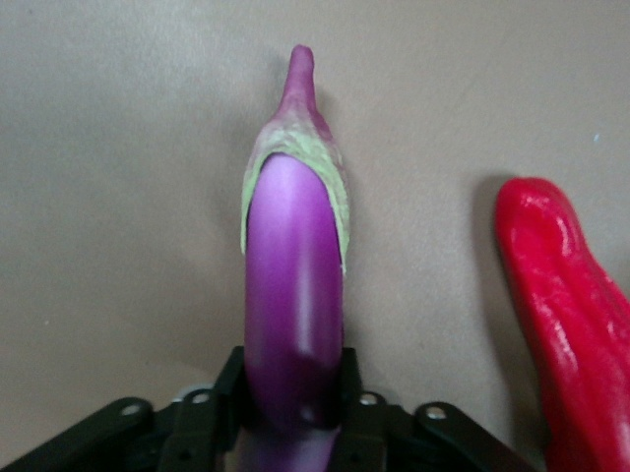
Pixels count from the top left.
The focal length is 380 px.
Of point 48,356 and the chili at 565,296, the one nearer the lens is the chili at 565,296.
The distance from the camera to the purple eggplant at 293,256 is 11.5 centimeters.
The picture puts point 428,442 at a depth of 10.3 centimeters.
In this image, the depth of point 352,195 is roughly 15.5 centimeters.
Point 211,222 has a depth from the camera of 15.7 centimeters.
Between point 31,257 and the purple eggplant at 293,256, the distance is 12.2 centimeters.
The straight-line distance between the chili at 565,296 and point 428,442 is 7.5 centimeters.
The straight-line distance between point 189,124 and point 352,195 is 7.2 centimeters.
